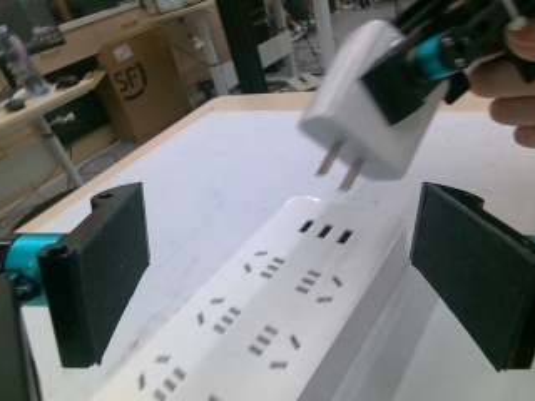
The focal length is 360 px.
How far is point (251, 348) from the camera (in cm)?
17.6
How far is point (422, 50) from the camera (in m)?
0.132
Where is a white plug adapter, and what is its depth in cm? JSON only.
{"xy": [345, 122], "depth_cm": 13.5}
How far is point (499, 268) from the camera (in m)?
0.073
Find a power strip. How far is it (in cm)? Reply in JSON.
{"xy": [261, 341], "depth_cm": 17.7}
